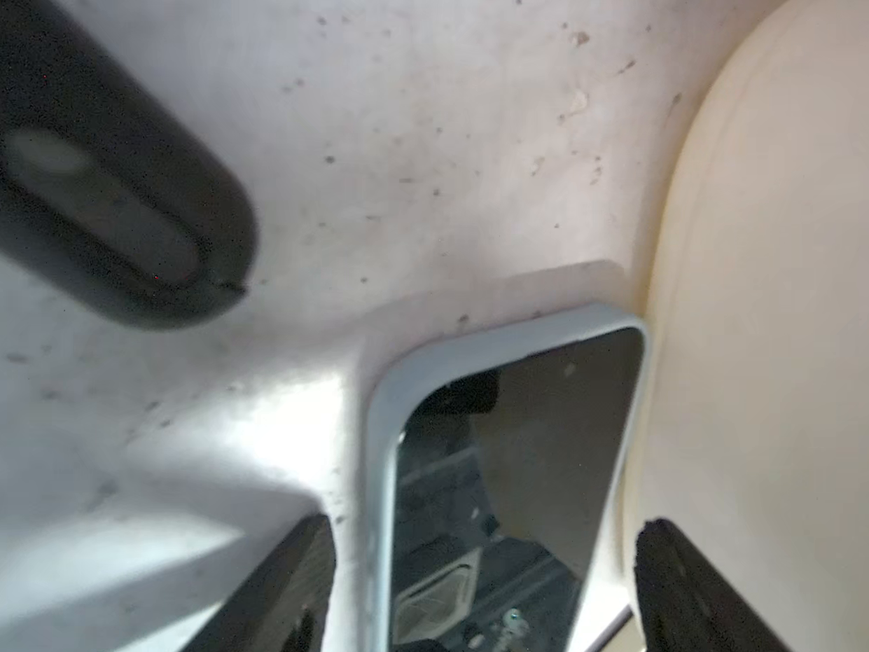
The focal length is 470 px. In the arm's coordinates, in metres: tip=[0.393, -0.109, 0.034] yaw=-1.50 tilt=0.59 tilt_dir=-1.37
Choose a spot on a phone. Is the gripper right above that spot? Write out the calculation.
Phone: pixel (505, 482)
Going straight down, the gripper lands at: (459, 502)
Error right in the image ≈ 0.012 m
Error up in the image ≈ -0.001 m
Image right, in the arm's axes = (cos(yaw), sin(yaw)) = (cos(-1.50), sin(-1.50)) = (0.071, -0.997)
Image up, in the arm's axes = (-sin(yaw), cos(yaw)) = (0.997, 0.071)
Move = error right × image right + error up × image up = 0.012 × (0.071, -0.997) + (-0.001) × (0.997, 0.071) = (0.000, -0.012) m
Target = tip + move = (0.393, -0.109) + (0.000, -0.012) = (0.393, -0.121) m
Length of the move = √(0.000² + (-0.012)²) = 0.012 m
Lined up (within 0.02 m)? 0.012 < 0.02, so yes
